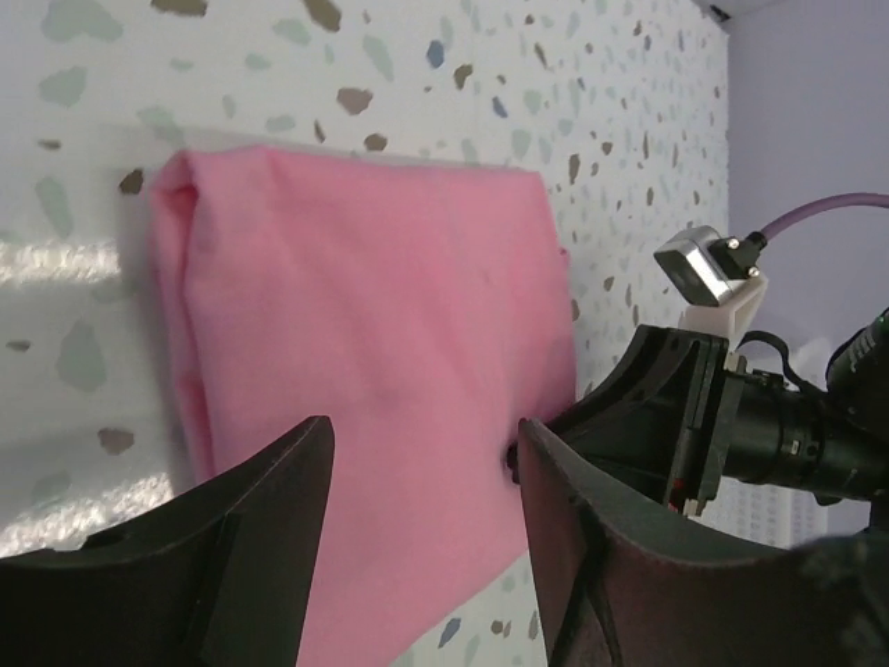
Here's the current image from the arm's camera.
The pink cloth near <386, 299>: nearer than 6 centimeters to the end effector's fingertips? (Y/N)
N
